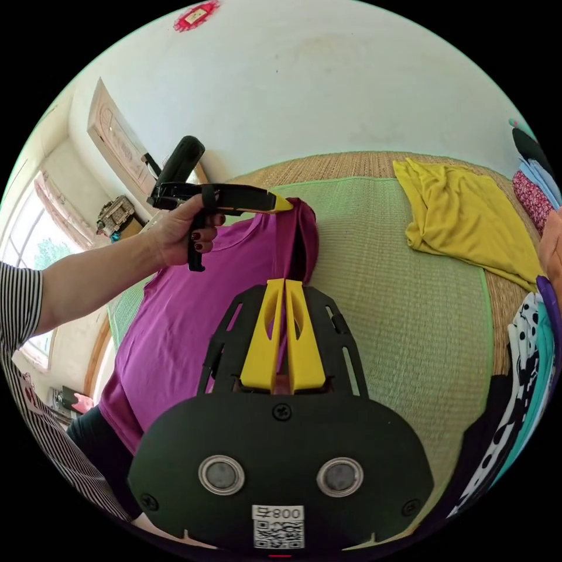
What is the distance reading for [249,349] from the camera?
0.07 metres

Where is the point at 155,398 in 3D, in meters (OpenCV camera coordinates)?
(-0.229, 0.203, 0.198)

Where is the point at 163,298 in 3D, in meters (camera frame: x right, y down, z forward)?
(-0.321, 0.035, 0.371)

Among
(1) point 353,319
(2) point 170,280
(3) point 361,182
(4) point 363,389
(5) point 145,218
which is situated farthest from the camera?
(5) point 145,218

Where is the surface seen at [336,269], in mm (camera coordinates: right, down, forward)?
(77, -23, 226)

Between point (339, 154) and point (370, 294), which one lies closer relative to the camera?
point (370, 294)

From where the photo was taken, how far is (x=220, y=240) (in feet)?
1.33

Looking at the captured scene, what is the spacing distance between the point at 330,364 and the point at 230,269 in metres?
0.29

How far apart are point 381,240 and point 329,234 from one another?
0.09m

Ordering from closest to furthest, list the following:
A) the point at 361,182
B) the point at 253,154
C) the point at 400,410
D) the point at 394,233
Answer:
the point at 400,410 → the point at 394,233 → the point at 361,182 → the point at 253,154

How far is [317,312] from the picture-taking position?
90 millimetres

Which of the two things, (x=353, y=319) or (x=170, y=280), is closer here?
(x=353, y=319)

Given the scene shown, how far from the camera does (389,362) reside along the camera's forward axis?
13.7 cm

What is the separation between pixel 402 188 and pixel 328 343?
399 mm

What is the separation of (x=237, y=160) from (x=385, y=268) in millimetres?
861

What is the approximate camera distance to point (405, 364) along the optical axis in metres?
0.13

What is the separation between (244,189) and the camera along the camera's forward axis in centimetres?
15.8

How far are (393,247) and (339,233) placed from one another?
93 mm

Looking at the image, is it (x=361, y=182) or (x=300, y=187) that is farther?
(x=300, y=187)

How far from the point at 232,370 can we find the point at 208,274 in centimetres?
31.8

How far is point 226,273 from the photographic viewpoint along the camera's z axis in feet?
1.04

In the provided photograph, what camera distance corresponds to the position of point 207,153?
66.8 centimetres

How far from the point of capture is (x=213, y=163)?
28.41 inches
